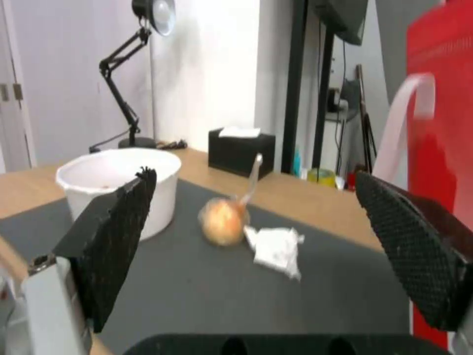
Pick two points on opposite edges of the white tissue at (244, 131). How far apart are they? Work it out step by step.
Actual span ~ 13.2 cm
Edge pixels: (220, 131), (259, 132)
Span in pixels = sqrt((259 - 220)**2 + (132 - 131)**2) = 39 px
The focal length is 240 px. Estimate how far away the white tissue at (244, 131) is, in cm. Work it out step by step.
Distance = focal length * actual span / span in pixels = 240 * 13.2 / 39 = 81.2 cm
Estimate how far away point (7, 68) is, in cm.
88.2
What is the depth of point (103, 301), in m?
0.078
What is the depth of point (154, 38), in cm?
105.6
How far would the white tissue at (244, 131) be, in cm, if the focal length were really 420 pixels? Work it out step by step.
Distance = focal length * actual span / span in pixels = 420 * 13.2 / 39 = 142.2 cm
